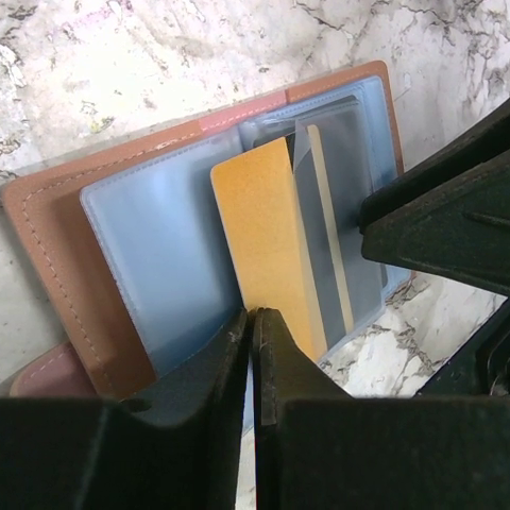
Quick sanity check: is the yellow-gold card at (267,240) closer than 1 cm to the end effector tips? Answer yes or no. No.
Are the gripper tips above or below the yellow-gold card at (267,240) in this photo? Below.
